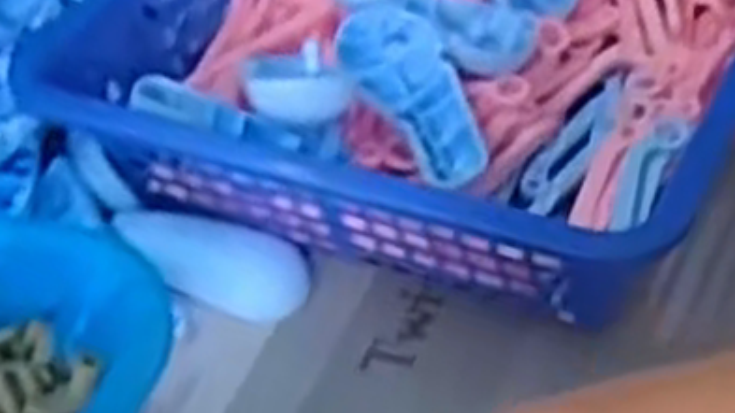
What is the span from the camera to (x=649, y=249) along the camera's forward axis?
374mm

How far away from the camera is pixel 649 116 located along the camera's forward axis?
478 millimetres

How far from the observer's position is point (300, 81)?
43.6 centimetres

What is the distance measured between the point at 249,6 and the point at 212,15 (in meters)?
0.015

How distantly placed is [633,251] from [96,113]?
0.545 ft

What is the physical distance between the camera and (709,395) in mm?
219

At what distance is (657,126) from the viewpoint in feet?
1.538

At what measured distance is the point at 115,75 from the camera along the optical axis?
1.618 feet

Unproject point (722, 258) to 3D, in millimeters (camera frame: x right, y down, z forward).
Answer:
(109, 16, 450)

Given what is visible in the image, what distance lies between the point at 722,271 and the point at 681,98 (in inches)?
2.62

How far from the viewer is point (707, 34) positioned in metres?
0.509

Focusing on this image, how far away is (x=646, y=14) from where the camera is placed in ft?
1.728

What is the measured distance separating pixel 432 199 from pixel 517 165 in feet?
0.321

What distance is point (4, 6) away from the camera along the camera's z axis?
1.641 feet

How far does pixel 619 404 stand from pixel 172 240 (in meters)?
0.266

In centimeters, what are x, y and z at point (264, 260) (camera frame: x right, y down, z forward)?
(-3.1, 1.6, 46.1)

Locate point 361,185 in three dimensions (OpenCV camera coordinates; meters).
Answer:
(-0.001, -0.006, 0.404)
